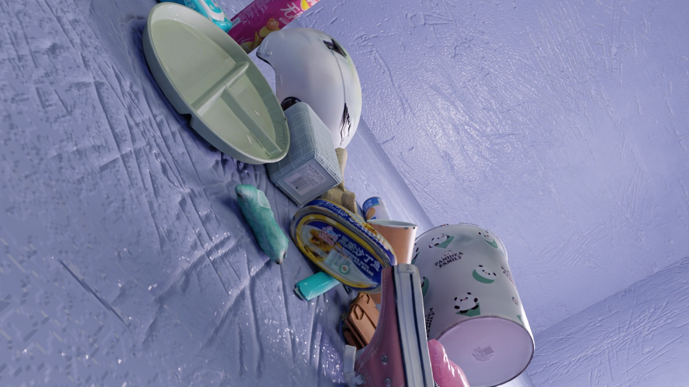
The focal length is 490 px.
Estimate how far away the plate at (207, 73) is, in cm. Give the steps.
Edges: (149, 12), (285, 157)
Physical size across the view: about 24.5 cm
Apparent size = sqrt((285 - 149)^2 + (157 - 12)^2) = 199 px
Depth = focal length * physical size / apparent size = 490 * 24.5 / 199 = 60.3 cm
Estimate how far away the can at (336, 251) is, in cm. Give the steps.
Edges: (294, 215), (380, 287)
Physical size across the view: about 14.4 cm
Apparent size = sqrt((380 - 294)^2 + (287 - 215)^2) = 112 px
Depth = focal length * physical size / apparent size = 490 * 14.4 / 112 = 63.0 cm
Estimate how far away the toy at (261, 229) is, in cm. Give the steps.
Edges: (240, 184), (280, 264)
Physical size across the view: about 9.6 cm
Apparent size = sqrt((280 - 240)^2 + (264 - 184)^2) = 89 px
Depth = focal length * physical size / apparent size = 490 * 9.6 / 89 = 52.9 cm
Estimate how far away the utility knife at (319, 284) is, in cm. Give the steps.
Edges: (297, 294), (332, 277)
Physical size across the view: about 4.8 cm
Apparent size = sqrt((332 - 297)^2 + (294 - 277)^2) = 39 px
Depth = focal length * physical size / apparent size = 490 * 4.8 / 39 = 60.3 cm
